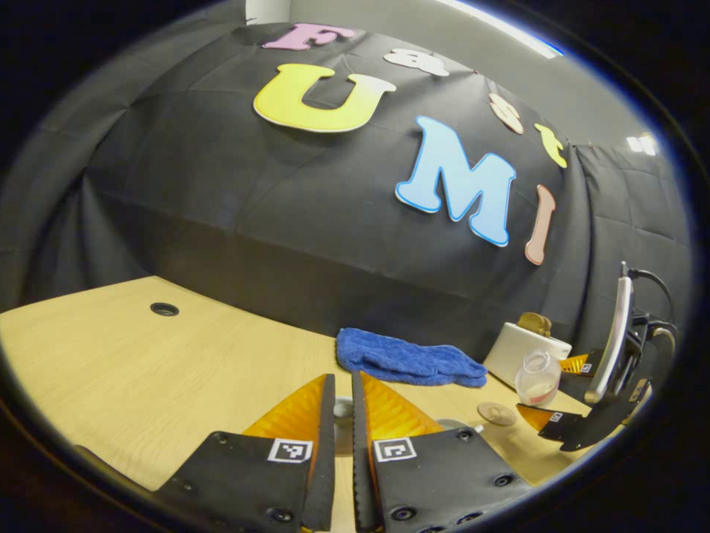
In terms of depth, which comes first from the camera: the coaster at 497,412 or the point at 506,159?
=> coaster at 497,412
